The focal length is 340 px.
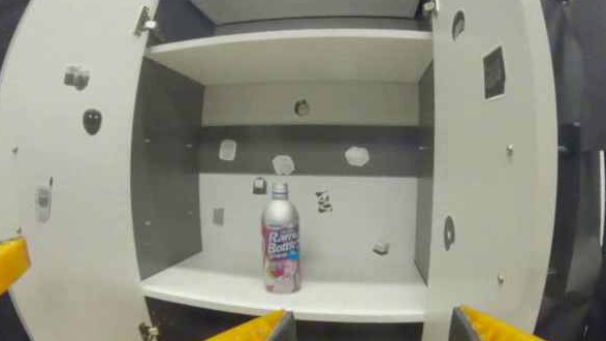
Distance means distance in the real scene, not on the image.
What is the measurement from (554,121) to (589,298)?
3.955ft

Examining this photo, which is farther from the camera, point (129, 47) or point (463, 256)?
point (129, 47)

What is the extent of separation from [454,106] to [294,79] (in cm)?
46.7

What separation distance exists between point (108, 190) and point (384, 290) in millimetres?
508

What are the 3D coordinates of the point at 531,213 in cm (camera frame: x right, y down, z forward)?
(13.4, 2.8, 16.1)

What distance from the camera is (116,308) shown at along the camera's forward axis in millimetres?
437

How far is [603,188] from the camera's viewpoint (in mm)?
793

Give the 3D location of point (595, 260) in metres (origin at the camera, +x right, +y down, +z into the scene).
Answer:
(1.011, 0.360, 0.785)

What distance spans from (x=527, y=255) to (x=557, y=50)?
1.162 m

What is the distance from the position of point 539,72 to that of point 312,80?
619mm

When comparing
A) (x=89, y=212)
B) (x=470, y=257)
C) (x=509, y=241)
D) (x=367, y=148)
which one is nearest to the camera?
(x=509, y=241)

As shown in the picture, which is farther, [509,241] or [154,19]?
[154,19]

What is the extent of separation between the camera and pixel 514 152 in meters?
0.189

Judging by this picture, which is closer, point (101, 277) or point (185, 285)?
point (101, 277)

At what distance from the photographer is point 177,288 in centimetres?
52.6

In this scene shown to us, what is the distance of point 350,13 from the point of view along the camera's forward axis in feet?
2.338

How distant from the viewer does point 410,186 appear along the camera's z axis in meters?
0.717

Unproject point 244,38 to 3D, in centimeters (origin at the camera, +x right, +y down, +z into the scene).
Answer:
(-10.5, -24.3, 50.1)

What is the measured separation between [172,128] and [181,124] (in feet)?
0.116

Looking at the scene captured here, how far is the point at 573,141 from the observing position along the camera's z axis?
180 mm

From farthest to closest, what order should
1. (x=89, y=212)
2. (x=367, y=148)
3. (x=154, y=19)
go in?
1. (x=367, y=148)
2. (x=154, y=19)
3. (x=89, y=212)

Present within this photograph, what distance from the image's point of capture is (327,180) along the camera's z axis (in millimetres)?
749

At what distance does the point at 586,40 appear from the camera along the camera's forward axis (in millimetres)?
757
